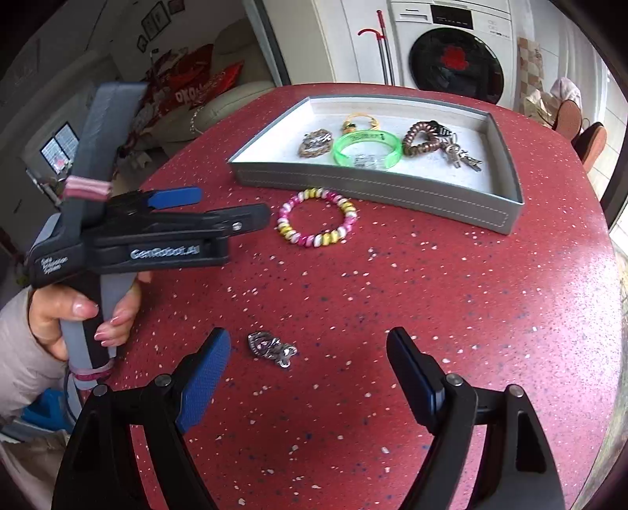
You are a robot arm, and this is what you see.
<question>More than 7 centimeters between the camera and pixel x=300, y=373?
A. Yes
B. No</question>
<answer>A. Yes</answer>
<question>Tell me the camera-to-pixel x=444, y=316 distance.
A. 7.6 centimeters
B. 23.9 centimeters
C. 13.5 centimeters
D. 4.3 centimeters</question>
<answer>C. 13.5 centimeters</answer>
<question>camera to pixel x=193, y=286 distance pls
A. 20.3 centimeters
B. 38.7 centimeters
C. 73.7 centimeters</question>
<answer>A. 20.3 centimeters</answer>
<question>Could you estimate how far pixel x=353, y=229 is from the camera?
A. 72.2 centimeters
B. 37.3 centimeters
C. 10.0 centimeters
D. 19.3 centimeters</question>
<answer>D. 19.3 centimeters</answer>
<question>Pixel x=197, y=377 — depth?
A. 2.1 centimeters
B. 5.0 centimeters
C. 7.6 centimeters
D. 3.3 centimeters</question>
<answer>C. 7.6 centimeters</answer>
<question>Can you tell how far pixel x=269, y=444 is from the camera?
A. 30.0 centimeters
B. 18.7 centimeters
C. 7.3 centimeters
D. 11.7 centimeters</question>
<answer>D. 11.7 centimeters</answer>
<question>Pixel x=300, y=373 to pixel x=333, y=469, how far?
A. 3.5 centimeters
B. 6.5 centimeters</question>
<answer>B. 6.5 centimeters</answer>
